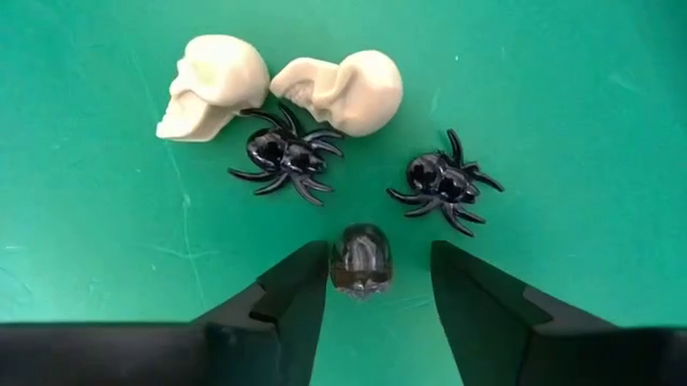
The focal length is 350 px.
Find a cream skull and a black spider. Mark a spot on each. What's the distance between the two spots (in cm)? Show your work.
Cream skull: at (220, 85), depth ≈ 8.8 cm
Black spider: at (440, 175), depth ≈ 10.1 cm
Gap across the image ≈ 6.3 cm
Depth gap = 10.1 − 8.8 = 1.3 cm
Straight-line distance = √(gap across the image² + depth gap²) = √(6.3² + 1.3²) = 6.4 cm
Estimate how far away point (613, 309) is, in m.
0.10
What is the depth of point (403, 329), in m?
0.11
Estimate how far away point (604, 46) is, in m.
0.10
